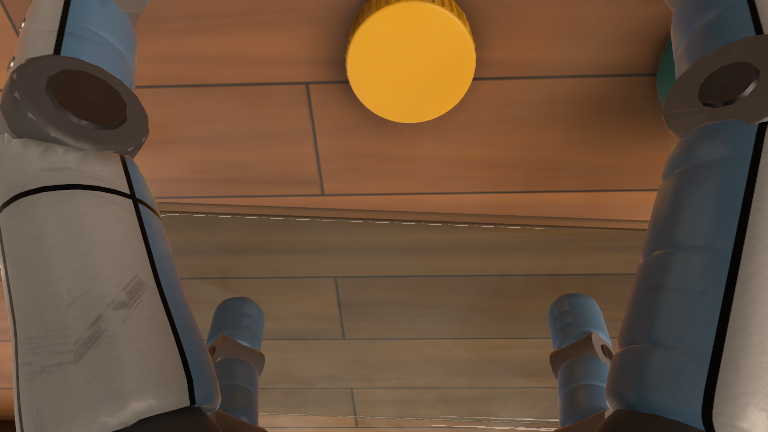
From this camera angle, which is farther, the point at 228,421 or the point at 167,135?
the point at 167,135

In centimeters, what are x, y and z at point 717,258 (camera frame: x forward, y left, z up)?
(4.8, -3.1, -0.4)

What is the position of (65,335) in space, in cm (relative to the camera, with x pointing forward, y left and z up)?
(4.6, 2.9, -1.1)

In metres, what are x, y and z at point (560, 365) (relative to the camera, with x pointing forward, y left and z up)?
(0.138, -0.048, -0.040)

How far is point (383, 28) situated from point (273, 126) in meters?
0.07

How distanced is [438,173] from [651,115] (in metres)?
0.10

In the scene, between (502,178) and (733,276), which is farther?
(502,178)

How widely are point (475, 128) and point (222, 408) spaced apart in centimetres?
15.5

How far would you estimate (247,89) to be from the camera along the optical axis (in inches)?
8.46

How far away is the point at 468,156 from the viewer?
0.772 ft

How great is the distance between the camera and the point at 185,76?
0.21m

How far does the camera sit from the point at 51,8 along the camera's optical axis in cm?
6.7

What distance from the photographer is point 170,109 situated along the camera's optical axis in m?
0.22

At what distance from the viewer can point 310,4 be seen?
0.19 meters

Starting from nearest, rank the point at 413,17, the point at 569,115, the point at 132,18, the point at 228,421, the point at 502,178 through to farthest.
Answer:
the point at 132,18 → the point at 228,421 → the point at 413,17 → the point at 569,115 → the point at 502,178

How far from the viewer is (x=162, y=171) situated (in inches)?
9.61

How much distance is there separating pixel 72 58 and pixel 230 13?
0.14 m

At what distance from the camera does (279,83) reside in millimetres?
213

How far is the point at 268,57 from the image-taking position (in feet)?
0.67

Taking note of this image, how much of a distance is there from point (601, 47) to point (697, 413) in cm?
18.7

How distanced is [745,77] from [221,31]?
0.18m

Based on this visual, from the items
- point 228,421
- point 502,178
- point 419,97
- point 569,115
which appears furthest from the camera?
point 502,178

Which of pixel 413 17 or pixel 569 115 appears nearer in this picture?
pixel 413 17
